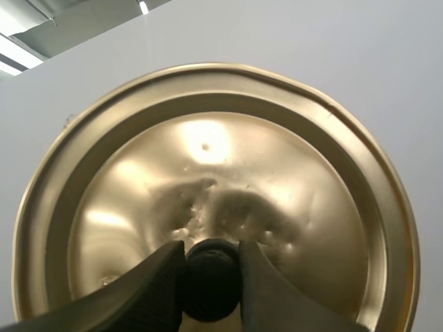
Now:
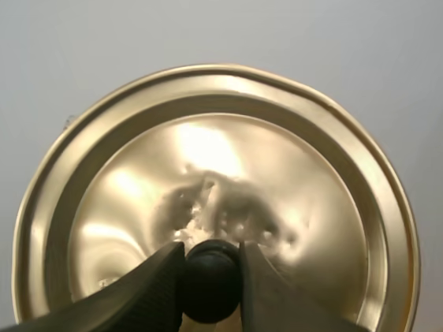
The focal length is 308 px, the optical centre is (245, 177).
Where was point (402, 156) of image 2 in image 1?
out of view
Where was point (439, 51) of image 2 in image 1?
out of view
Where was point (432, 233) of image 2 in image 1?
out of view
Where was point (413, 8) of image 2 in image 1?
out of view
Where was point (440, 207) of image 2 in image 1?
out of view
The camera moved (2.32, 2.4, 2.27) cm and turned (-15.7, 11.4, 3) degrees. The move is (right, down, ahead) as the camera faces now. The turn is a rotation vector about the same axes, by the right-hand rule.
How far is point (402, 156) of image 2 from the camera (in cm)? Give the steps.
Match in image 1: out of view, so can't triangulate
Estimated depth: about 41.7 cm
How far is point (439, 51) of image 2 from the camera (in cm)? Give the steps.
Match in image 1: out of view, so can't triangulate
Estimated depth: about 38.7 cm
